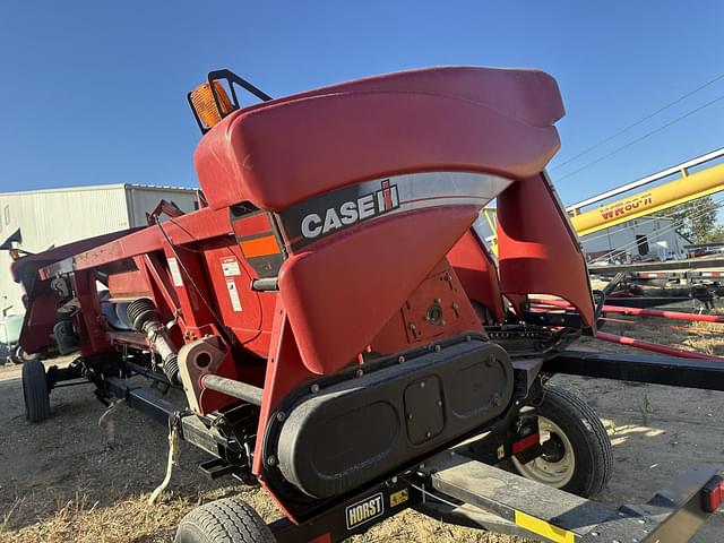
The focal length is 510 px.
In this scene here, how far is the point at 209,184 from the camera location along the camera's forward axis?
1.61 meters

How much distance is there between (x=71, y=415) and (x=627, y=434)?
5525mm

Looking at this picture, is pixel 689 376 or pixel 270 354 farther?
pixel 689 376

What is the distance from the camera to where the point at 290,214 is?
148cm

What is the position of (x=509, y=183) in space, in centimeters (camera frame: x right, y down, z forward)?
(61, -37, 211)

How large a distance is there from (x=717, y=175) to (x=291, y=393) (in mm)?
7757

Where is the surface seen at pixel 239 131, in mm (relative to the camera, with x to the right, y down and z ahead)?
(-336, -383, 1386)

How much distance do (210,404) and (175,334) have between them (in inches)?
39.4

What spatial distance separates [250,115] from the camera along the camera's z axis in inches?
55.2

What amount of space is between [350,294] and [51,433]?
4.83 metres

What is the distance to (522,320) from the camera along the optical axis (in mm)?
2943

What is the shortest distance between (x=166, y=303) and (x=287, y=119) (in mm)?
2009

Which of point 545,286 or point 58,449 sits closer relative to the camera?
point 545,286

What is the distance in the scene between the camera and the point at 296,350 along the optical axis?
1.67 metres

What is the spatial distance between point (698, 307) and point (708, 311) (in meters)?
0.67

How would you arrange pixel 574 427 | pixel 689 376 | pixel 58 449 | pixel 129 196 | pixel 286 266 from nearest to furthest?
1. pixel 286 266
2. pixel 689 376
3. pixel 574 427
4. pixel 58 449
5. pixel 129 196

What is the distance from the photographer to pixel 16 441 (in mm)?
4855

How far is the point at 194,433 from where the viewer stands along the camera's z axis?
2541 millimetres

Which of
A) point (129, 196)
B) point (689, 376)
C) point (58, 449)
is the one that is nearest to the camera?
point (689, 376)

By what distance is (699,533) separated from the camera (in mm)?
2479

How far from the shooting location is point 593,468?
2.61 m

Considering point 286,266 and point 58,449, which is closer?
point 286,266

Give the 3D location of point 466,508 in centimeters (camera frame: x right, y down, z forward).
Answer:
(40, 91, 195)
